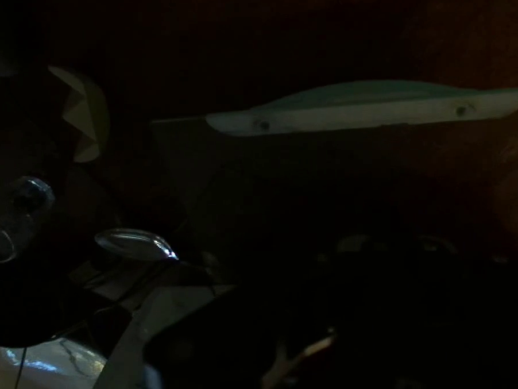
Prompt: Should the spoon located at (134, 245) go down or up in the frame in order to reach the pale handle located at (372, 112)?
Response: Up.

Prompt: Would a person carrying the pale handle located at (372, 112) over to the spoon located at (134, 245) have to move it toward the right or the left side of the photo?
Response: Left.

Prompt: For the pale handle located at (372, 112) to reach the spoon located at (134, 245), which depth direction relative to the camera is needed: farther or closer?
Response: Farther.

